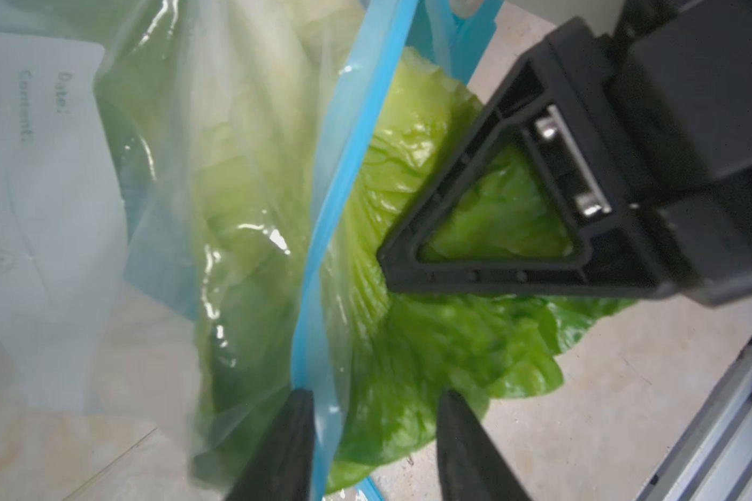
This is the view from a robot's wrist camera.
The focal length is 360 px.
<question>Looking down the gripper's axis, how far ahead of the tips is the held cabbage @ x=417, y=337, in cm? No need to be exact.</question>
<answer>2</answer>
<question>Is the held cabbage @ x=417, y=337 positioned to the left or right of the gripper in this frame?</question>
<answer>right</answer>
